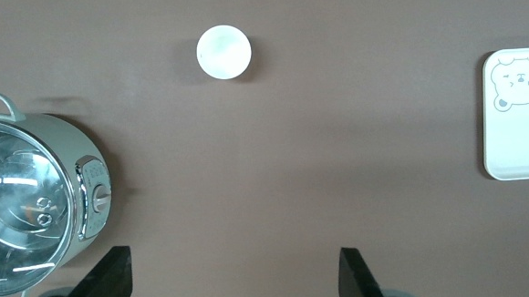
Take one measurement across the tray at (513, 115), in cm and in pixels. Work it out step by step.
Physical span ≈ 22.2 cm
Edge pixels: (514, 48), (514, 179)
Apparent span = 179 - 48 = 131 px
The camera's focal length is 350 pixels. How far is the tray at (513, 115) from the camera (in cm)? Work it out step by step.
Distance from the camera = focal length · physical span / apparent span = 350 · 22.2 / 131 = 59.3 cm
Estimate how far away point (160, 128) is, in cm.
59.5
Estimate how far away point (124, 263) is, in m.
0.145
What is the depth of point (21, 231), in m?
0.547
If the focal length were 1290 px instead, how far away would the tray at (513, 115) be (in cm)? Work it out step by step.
Distance from the camera = focal length · physical span / apparent span = 1290 · 22.2 / 131 = 218.6 cm
